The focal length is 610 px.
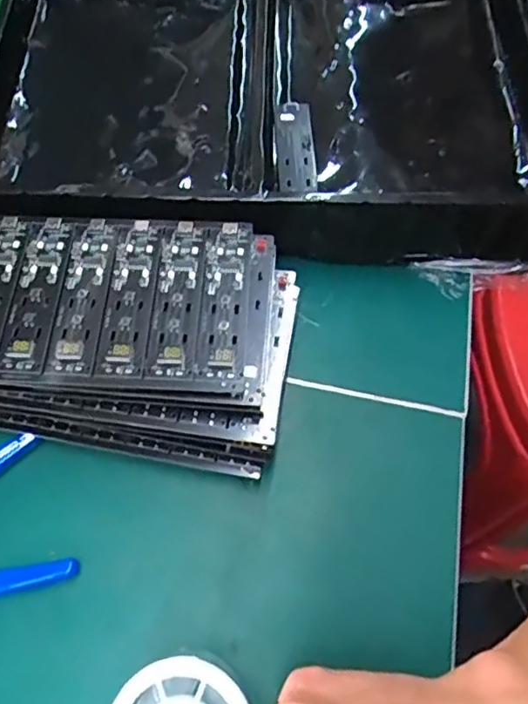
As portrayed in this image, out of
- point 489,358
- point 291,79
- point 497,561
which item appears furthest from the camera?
point 497,561

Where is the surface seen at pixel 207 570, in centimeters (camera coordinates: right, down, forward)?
(-2.8, 10.8, 31.3)

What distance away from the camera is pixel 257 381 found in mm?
304

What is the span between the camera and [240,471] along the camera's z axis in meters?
0.33

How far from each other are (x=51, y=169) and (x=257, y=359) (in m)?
0.20

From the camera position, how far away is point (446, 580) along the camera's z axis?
315 millimetres

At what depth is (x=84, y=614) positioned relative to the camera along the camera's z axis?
1.000 ft

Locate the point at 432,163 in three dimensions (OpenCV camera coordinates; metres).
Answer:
(0.108, -0.121, 0.389)

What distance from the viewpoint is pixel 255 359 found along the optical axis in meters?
0.31

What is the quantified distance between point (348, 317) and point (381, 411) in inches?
2.42

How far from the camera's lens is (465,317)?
1.275 feet

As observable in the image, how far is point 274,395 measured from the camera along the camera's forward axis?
1.016 ft

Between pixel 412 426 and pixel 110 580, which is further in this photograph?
pixel 412 426

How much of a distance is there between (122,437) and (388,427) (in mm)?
148

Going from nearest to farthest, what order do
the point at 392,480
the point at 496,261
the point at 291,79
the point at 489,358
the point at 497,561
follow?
the point at 392,480, the point at 496,261, the point at 291,79, the point at 489,358, the point at 497,561

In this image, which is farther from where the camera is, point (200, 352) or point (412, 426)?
point (412, 426)

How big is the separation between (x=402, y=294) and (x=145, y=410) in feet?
0.59

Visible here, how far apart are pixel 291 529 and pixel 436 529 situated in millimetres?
74

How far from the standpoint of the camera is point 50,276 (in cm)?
32.1

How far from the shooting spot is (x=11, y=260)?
12.78 inches

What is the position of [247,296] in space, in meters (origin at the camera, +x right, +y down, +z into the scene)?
(-0.009, -0.029, 0.318)

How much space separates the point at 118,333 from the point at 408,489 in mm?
172

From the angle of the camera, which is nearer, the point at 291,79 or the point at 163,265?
the point at 163,265
